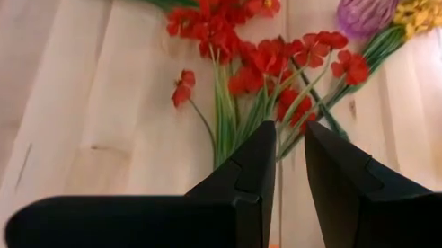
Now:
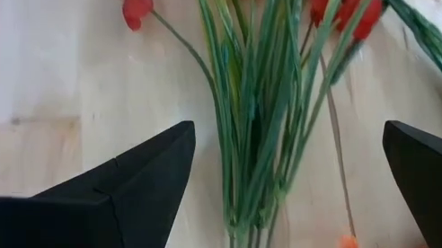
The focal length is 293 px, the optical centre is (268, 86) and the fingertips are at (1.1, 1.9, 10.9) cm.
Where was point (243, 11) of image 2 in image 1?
[239, 106]
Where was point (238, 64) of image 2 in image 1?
[231, 137]
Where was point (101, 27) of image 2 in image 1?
[154, 101]
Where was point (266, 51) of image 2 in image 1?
[248, 131]
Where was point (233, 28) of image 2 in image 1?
[232, 116]
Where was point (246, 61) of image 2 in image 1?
[236, 136]
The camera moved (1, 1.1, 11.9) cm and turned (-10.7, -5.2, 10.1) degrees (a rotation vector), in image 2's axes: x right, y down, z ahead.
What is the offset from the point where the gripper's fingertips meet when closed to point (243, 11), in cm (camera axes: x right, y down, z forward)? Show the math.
In image 1: (239, 106)
Lens distortion: small
Corrected for the turn = (239, 106) rotated by (10.7, 5.2, -10.1) degrees = (265, 54)
Disparity in y = 54 - 11 = 43 px
Pixels from centre = 54 - 86 = -32 px
Depth = (focal length · move down - pixels from centre · move ahead) / disparity = (293 · 1.1 - (-32) · 11.9) / 43 = (322.3 - (-380.8)) / 43 = 703.1 / 43 = 16.4 cm
Right of the camera = (x - centre x) · depth / focal length = (243 - 268) · 16.4 / 293 = -1.4 cm
Down from the camera = (y - centre y) · depth / focal length = (11 - 86) · 16.4 / 293 = -4.2 cm
Offset = (right, down, depth) - fingertips = (-1.4, -4.2, 16.4) - (1.1, 1.9, 10.9) = (-2.5, -6.1, 5.5) cm
Between the fingers? no
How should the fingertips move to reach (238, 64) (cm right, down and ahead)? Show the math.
In image 1: (231, 137)
Lens distortion: small, but there's too little parallax to triangulate reliably
Depth ≈ 15.4 cm
Right of the camera = (x - centre x) · depth / focal length = (238 - 268) · 15.4 / 293 = -1.6 cm
Down from the camera = (y - centre y) · depth / focal length = (64 - 86) · 15.4 / 293 = -1.2 cm
Offset = (right, down, depth) - fingertips = (-1.6, -1.2, 15.4) - (1.1, 1.9, 10.9) = (-2.7, -3.1, 4.5) cm
Between the fingers? no
